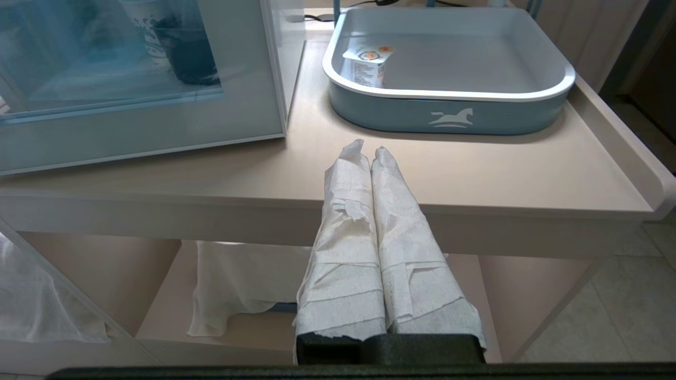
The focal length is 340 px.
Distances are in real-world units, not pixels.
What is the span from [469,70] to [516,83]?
8.2cm

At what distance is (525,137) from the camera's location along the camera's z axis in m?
0.459

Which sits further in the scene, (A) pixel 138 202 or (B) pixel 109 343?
(B) pixel 109 343

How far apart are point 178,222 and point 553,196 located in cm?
45.2

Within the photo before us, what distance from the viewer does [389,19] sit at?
2.259 feet

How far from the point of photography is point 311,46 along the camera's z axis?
681 millimetres

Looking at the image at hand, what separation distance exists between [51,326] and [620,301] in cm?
174.0

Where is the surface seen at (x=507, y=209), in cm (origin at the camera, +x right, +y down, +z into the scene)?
(18.4, 2.1, 37.7)

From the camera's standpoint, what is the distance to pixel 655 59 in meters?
1.927

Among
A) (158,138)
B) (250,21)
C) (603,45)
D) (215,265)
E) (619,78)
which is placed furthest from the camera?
(619,78)

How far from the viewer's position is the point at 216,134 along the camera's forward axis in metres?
0.439

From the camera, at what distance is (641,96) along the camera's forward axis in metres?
2.029

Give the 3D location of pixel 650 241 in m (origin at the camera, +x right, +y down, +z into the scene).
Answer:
(1.263, 0.206, 1.385)

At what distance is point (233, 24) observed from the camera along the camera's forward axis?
0.351m

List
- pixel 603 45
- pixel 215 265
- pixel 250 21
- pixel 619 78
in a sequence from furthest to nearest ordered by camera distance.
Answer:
pixel 619 78 → pixel 603 45 → pixel 215 265 → pixel 250 21

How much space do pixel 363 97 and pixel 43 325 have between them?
91.7 cm

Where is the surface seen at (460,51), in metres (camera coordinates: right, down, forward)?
(0.228, -0.263, 0.648)

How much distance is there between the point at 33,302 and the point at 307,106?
0.817m

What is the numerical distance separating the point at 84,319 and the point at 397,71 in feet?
2.880

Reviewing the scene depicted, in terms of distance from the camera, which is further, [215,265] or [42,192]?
[215,265]

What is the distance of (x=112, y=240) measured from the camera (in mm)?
709

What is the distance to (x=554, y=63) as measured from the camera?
506 mm
